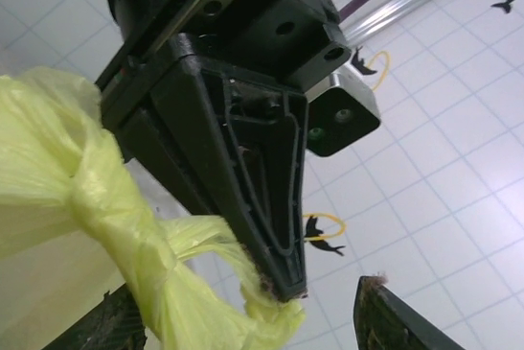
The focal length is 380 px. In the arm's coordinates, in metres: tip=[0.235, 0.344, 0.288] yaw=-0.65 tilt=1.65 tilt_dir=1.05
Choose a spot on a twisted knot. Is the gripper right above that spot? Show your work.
Twisted knot: at (115, 219)
Where the gripper would land: (227, 311)
Gap right in the image ≈ -0.038 m
Gap up in the image ≈ -0.005 m, ignoring height (the point only appears above the landing spot because of the viewpoint)
Image right, in the arm's axes = (cos(yaw), sin(yaw)) = (cos(-0.65), sin(-0.65)) = (0.796, -0.605)
Image up, in the arm's axes = (-sin(yaw), cos(yaw)) = (0.605, 0.796)
Move = gap right · image right + gap up · image up = -0.038 · (0.796, -0.605) + (-0.005) · (0.605, 0.796) = (-0.033, 0.019) m
New position = tip + move = (0.235, 0.344) + (-0.033, 0.019) = (0.202, 0.363) m
Distance to move = √((-0.033)² + 0.019²) = 0.038 m
Lined up (within 0.02 m)? 0.038 ≥ 0.02, so no
